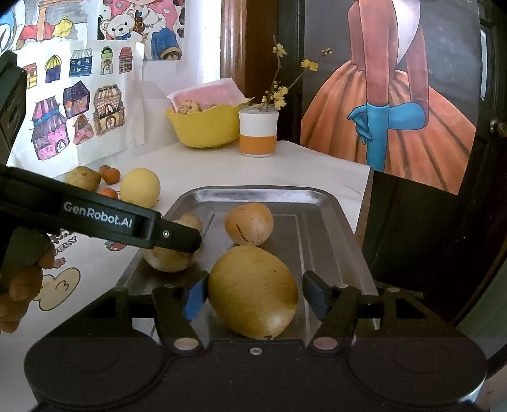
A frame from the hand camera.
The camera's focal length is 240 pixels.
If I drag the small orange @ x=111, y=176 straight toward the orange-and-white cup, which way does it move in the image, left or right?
right
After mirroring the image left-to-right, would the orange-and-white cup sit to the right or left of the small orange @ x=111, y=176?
left
